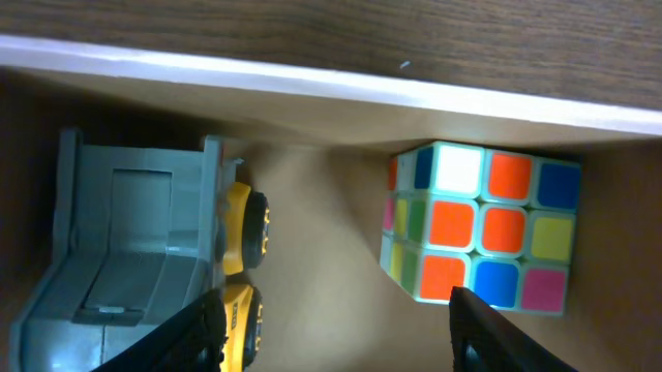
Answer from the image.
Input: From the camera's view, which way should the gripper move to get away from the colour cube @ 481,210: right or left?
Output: left
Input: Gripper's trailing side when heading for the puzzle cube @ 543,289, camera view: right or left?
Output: left
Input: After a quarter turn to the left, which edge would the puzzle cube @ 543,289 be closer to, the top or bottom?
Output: top
